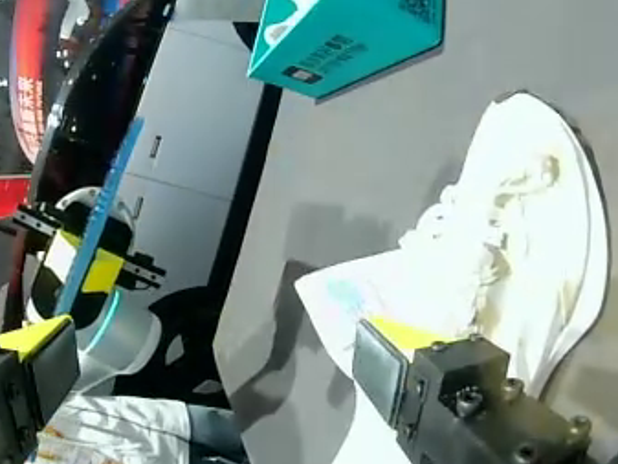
> From the camera's viewpoint, is the surface at 118,101 closer in than the surface at 305,219? Return JSON.
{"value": false}
> What's the z-distance of the surface at 195,142 from the camera, in centimetres? Return JSON.
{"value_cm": 243.1}
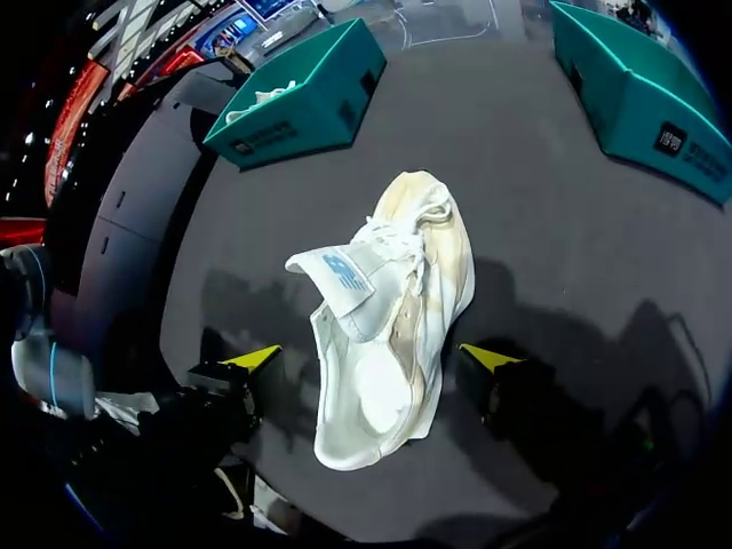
> From the camera's viewpoint, is the surface at 386,320 closer in than the surface at 378,187? Return JSON.
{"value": true}
> What's the z-distance of the surface at 333,57 from the camera, in centimetres? Return JSON.
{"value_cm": 28.3}
